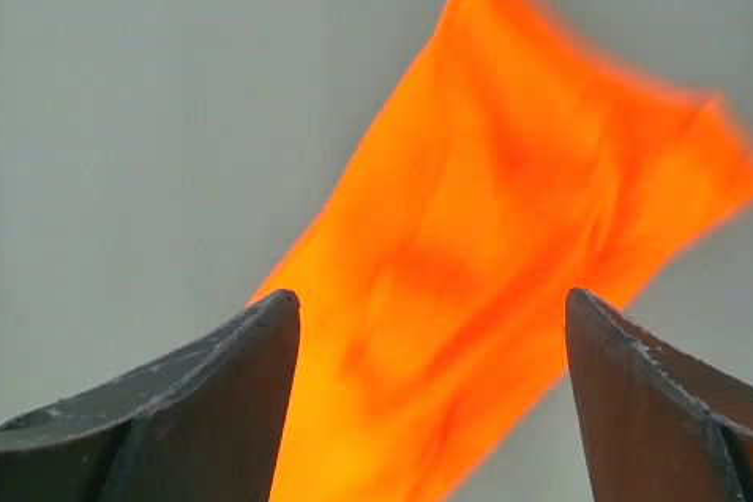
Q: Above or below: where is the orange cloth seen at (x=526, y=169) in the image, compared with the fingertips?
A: above
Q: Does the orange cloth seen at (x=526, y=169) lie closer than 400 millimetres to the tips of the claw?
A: yes
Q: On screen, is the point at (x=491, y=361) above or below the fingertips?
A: below
